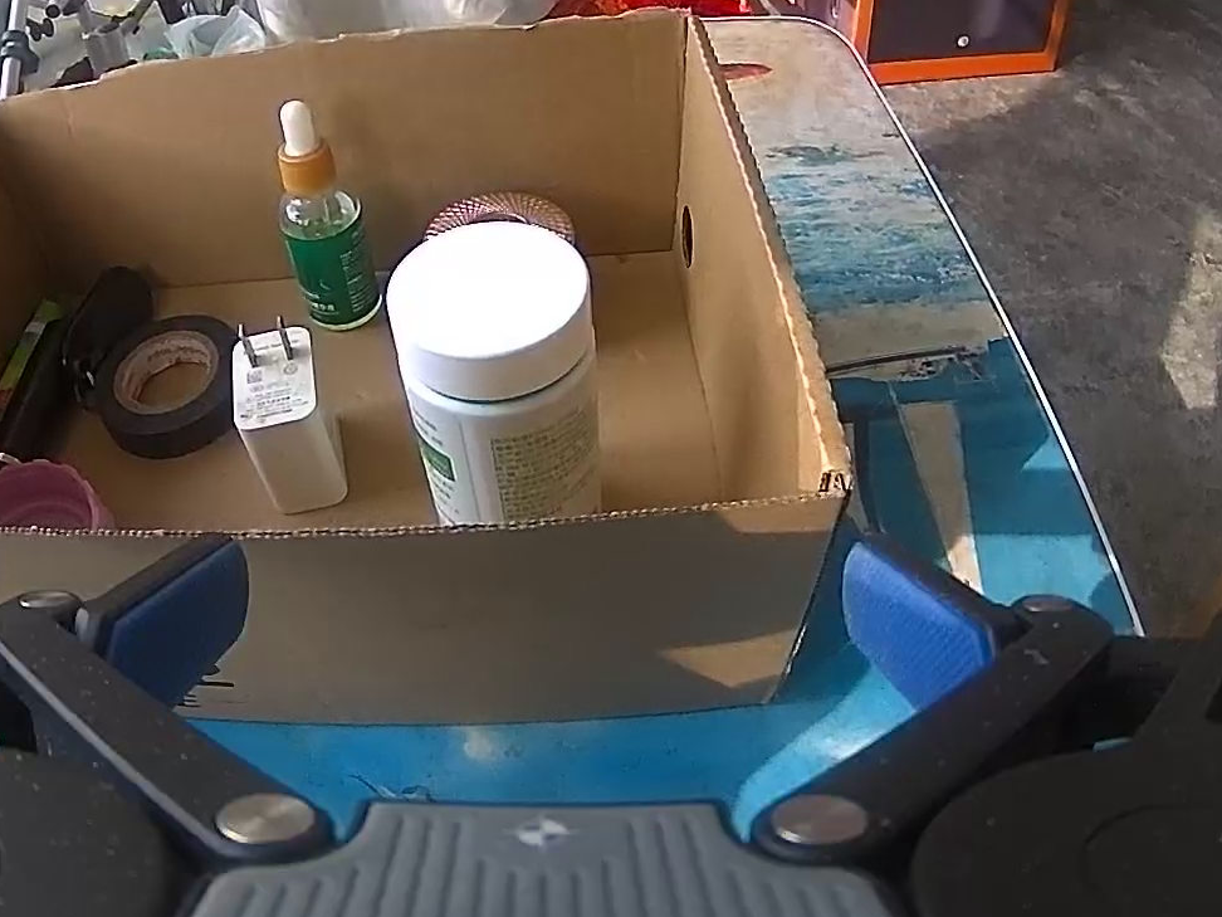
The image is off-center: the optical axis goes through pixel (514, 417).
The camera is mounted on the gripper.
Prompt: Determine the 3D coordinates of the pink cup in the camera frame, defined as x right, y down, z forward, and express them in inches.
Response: -7.5, 2.6, 12.3

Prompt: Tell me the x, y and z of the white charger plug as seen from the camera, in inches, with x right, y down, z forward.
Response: -3.3, 1.4, 11.7

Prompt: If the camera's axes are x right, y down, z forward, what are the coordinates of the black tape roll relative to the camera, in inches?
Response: -6.1, 1.1, 14.6

